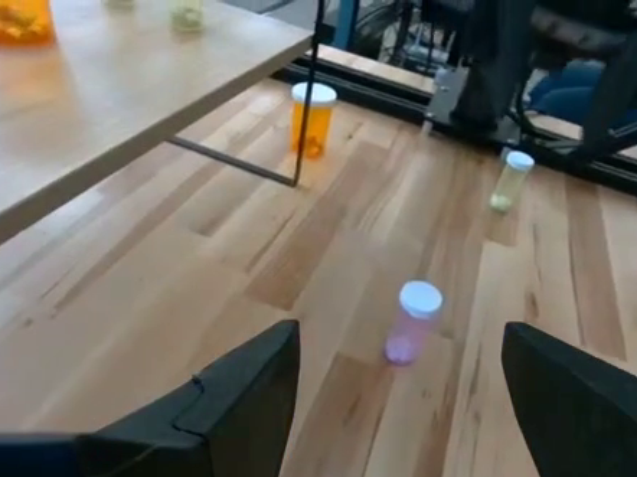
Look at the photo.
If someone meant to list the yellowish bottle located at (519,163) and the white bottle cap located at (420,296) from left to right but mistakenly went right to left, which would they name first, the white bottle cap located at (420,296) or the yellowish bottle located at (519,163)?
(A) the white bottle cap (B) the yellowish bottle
B

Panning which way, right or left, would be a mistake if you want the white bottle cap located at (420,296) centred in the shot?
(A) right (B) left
B

